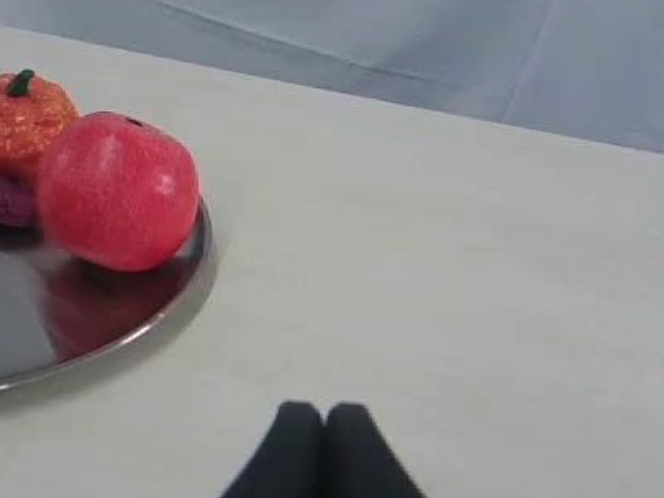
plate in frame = yes
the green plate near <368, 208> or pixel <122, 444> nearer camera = can't see any green plate
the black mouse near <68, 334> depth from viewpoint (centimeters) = not in view
